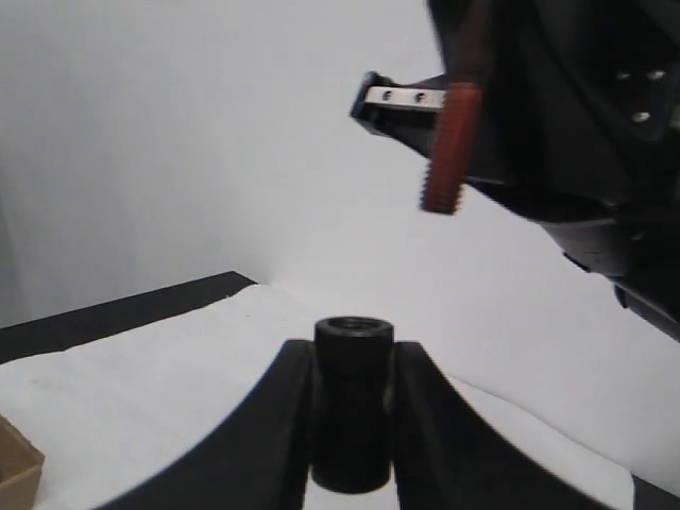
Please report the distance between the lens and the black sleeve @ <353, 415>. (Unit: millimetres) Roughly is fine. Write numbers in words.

One hundred three millimetres

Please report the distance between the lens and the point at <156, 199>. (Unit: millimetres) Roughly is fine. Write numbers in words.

Nine hundred forty-nine millimetres

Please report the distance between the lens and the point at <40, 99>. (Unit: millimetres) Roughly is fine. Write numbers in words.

One thousand thirty-nine millimetres

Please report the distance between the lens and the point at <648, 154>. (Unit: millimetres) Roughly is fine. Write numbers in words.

One hundred thirty-four millimetres

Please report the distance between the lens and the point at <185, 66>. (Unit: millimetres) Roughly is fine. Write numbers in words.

Eight hundred fifty-eight millimetres

